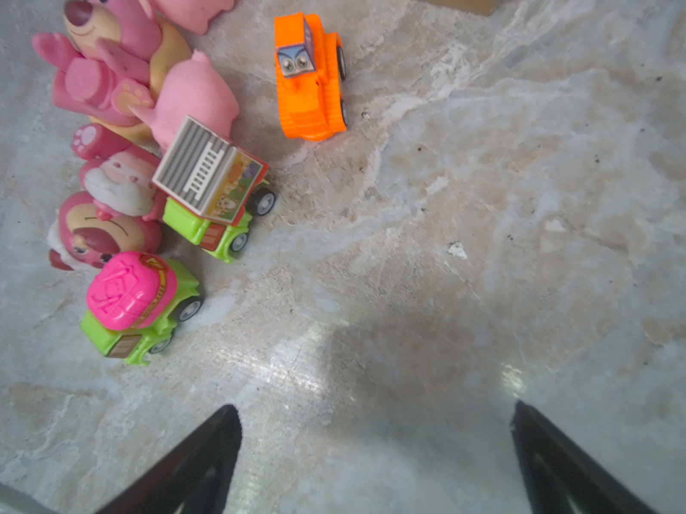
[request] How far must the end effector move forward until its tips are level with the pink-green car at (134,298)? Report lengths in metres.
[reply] 0.037
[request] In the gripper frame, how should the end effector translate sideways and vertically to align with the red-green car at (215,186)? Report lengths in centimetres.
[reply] left 6.0 and up 6.0
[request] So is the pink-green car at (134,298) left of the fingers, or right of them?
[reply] left
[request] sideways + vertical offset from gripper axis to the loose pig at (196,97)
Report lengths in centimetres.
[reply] left 7.7 and up 8.9
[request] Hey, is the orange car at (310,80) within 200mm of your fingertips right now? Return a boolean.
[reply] True
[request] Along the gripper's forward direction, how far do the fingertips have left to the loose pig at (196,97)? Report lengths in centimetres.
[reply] 8.2
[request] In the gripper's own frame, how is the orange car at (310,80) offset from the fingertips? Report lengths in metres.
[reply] left 0.026, up 0.095 and forward 0.077
